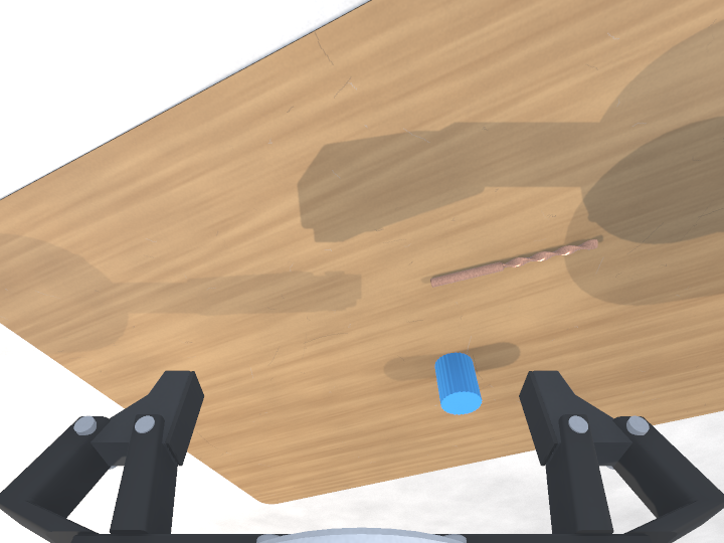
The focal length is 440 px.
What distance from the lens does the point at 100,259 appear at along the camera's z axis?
0.530ft

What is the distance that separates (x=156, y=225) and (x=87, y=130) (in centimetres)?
3.5

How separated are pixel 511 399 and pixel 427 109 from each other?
0.510 ft

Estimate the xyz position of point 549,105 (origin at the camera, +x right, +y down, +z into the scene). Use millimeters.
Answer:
(54, -48, 125)

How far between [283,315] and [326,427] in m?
0.09

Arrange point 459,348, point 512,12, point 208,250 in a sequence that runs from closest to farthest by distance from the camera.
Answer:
point 512,12
point 208,250
point 459,348

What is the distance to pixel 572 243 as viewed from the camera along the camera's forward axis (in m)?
0.16

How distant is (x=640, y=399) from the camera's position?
219 millimetres

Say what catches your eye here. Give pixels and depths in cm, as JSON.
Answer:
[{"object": "cap", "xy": [458, 384], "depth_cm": 18.3}]

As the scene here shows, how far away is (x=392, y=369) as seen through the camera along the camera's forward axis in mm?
203

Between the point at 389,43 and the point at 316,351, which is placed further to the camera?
the point at 316,351

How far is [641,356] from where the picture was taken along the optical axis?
0.20 meters

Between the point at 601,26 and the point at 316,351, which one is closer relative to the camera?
the point at 601,26

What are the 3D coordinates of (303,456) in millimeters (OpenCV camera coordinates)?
(-34, 108, 256)

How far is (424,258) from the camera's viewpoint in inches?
6.34

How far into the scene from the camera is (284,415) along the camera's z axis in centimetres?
22.9

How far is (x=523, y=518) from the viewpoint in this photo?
0.32m

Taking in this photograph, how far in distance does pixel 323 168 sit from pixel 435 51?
0.05 meters
